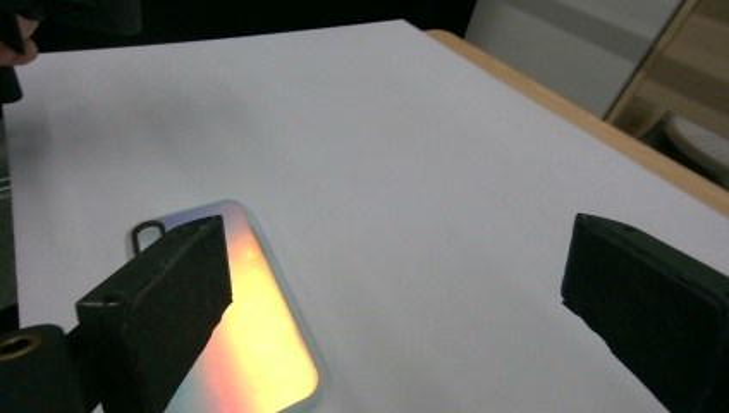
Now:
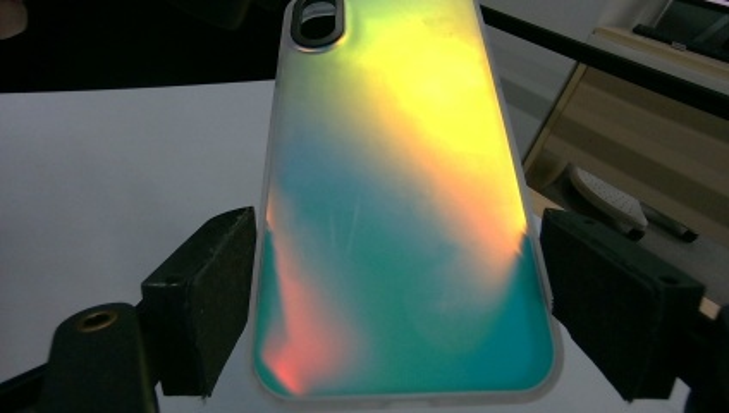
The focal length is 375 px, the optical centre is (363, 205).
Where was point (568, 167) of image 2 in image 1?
[665, 117]
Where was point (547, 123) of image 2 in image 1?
[643, 65]
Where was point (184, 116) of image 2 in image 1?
[274, 61]
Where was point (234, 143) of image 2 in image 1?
[320, 85]
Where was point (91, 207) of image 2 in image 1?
[210, 138]
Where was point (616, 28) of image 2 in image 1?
out of view
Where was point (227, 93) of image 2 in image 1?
[310, 40]
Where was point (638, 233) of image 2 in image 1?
out of view
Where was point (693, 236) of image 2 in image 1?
out of view
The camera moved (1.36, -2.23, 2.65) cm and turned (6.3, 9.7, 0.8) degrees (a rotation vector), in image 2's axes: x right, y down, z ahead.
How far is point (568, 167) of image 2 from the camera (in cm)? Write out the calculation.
Match in image 1: (665, 117)
Lens distortion: small
With the camera's turn undone = (665, 117) rotated by (-6.3, -9.7, -0.8) degrees = (567, 163)
Shift in y = 163 - 167 = -4 px, too small to triangulate
Estimated depth ≈ 185.2 cm
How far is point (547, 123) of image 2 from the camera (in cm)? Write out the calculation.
Match in image 1: (643, 65)
Lens distortion: small
With the camera's turn undone = (643, 65) rotated by (-6.3, -9.7, -0.8) degrees = (546, 119)
Shift in y = 119 - 123 = -4 px, too small to triangulate
Estimated depth ≈ 135.2 cm
